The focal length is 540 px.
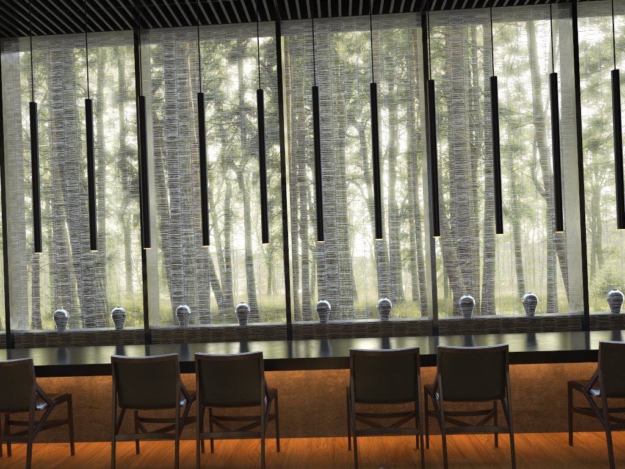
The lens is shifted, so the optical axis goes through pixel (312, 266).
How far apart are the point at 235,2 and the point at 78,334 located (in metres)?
3.86

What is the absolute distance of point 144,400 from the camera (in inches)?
145

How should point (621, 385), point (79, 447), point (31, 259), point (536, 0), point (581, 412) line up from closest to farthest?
point (621, 385)
point (581, 412)
point (79, 447)
point (536, 0)
point (31, 259)

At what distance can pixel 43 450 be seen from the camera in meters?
4.28

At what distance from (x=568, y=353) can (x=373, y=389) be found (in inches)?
59.0

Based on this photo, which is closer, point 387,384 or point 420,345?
point 387,384

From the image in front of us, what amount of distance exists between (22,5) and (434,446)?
5.36 metres

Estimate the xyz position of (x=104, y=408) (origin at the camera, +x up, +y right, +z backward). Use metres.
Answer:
(-1.17, -1.72, -4.45)

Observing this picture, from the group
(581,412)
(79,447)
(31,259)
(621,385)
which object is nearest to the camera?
(621,385)

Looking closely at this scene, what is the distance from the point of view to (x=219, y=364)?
3.60 m

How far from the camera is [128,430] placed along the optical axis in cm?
444

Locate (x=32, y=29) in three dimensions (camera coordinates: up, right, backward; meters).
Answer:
(2.45, -2.90, -5.59)

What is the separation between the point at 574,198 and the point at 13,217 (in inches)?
234

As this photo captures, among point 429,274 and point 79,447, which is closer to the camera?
point 79,447

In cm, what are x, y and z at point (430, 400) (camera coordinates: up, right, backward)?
(-107, 94, -431)

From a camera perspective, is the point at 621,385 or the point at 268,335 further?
the point at 268,335

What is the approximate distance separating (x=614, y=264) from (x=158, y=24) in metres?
5.26

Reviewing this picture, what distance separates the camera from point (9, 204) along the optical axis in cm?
580

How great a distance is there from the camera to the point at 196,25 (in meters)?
5.61

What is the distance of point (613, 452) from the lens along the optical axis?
12.4ft

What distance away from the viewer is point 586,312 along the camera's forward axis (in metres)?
5.41

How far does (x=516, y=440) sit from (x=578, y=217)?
253cm

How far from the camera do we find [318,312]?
18.5 ft
